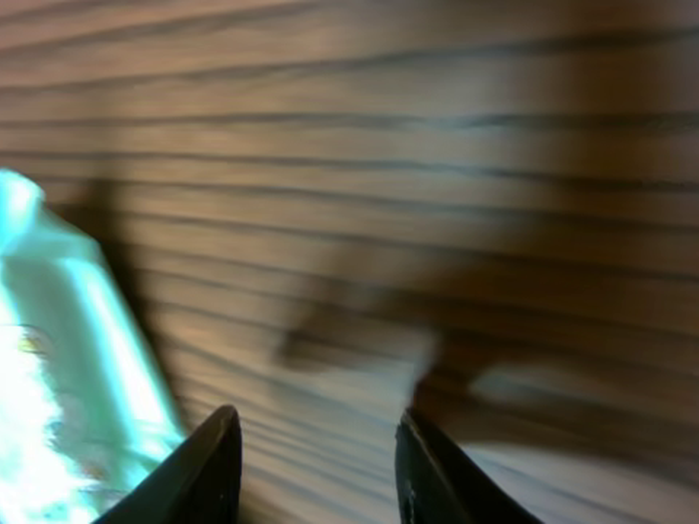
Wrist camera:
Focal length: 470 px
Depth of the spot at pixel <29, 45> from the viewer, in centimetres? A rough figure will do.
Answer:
10 cm.
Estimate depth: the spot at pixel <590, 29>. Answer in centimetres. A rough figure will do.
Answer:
7 cm.
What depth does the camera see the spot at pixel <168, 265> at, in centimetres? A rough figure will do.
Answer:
11 cm.
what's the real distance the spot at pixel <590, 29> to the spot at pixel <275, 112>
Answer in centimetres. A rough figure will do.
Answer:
5 cm.
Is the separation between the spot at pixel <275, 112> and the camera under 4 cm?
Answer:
No.
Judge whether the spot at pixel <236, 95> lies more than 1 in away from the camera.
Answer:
Yes.
